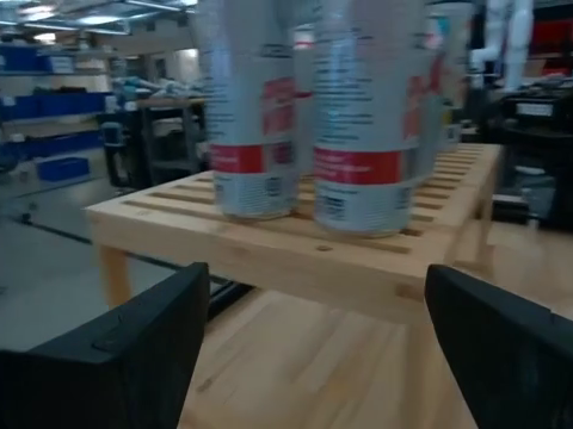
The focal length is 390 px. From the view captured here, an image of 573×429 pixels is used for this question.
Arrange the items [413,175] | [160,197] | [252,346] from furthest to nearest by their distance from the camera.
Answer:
[252,346] → [160,197] → [413,175]

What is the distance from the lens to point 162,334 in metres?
0.073

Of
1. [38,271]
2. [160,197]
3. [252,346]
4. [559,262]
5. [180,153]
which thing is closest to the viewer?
[160,197]

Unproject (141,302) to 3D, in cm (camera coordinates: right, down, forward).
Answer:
(-2.9, 1.8, 7.8)

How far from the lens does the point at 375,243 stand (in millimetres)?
199

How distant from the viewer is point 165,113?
409.1cm

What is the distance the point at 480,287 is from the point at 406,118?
0.395ft

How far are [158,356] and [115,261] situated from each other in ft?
0.819

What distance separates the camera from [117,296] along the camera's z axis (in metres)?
0.302

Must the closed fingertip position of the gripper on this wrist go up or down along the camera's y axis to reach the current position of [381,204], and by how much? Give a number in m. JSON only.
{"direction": "up", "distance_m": 0.025}

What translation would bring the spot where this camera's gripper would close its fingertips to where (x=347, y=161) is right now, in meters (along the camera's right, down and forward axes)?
(0.019, -0.047, 0.085)

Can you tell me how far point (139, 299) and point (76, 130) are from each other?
5546mm

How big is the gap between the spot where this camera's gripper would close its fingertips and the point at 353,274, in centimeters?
7.3

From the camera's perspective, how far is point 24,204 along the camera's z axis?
423.8 cm

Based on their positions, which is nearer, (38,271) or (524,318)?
(524,318)

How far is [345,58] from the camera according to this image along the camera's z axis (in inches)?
7.22

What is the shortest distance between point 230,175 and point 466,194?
0.169 m

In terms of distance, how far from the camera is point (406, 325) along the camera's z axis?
17.3cm

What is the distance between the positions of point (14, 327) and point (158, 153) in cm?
243.7

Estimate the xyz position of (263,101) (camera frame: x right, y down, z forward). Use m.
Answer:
(-0.013, -0.063, 0.218)

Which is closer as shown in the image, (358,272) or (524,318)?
(524,318)

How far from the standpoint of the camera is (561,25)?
11.716 ft

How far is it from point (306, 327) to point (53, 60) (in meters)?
5.216

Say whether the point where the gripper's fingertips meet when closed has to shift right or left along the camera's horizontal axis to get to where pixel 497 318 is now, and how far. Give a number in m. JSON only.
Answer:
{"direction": "right", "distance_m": 0.031}

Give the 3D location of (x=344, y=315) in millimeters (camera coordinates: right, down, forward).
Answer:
(64, 112, 427)

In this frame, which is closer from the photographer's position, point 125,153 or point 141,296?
point 141,296

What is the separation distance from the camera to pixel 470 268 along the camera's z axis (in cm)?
52.2
